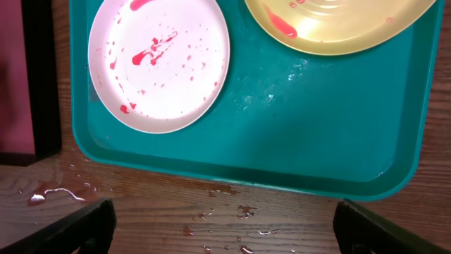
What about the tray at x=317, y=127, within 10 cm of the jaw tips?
no

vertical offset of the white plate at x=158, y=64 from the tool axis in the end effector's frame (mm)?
22 mm up

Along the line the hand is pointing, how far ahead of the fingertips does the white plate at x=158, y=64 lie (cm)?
approx. 21.9 cm

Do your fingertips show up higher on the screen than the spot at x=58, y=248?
yes

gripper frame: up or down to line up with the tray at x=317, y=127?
down

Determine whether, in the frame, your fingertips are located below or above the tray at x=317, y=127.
below

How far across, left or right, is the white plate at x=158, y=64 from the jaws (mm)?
82 mm left

